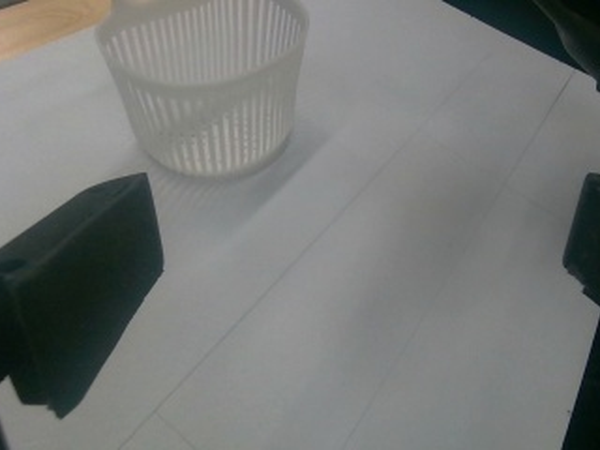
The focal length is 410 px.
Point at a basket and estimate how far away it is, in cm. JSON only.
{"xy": [203, 55], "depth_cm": 31.8}
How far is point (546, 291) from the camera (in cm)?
30.5
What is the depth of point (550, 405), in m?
0.257
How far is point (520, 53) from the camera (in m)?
0.493
